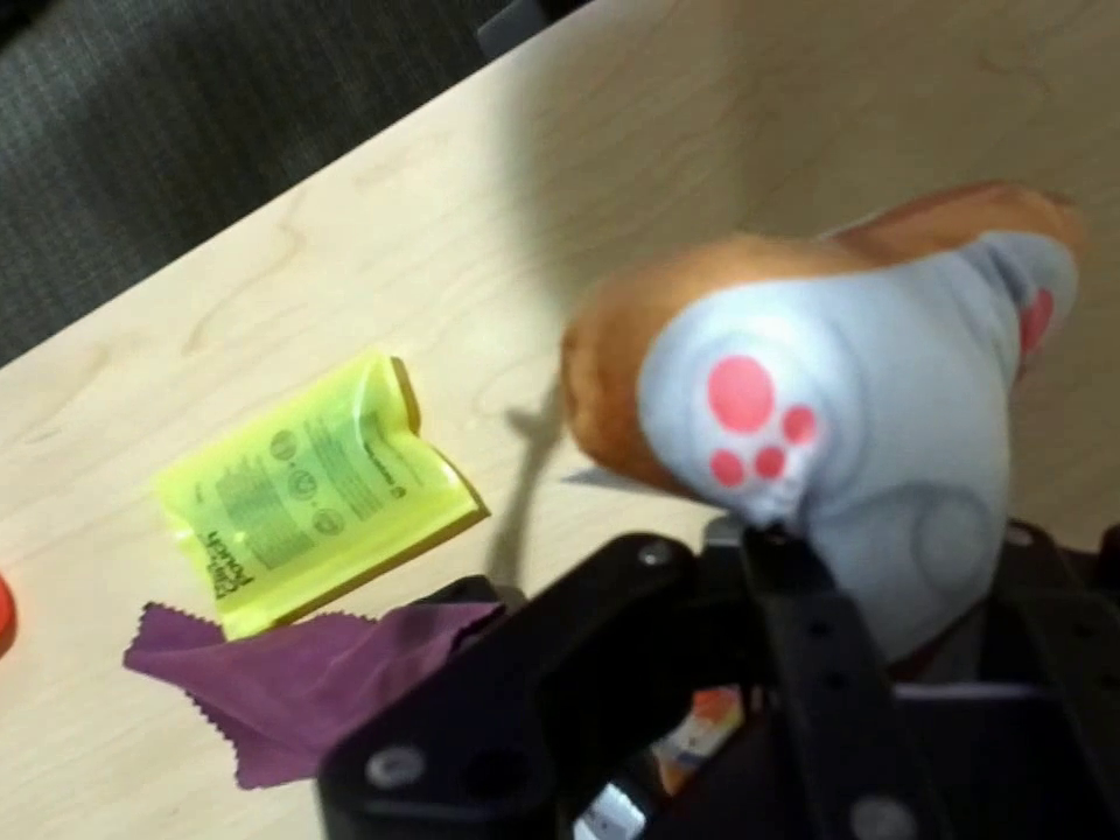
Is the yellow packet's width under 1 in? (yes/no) No.
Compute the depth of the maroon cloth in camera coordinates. Approx. 9.3 in.
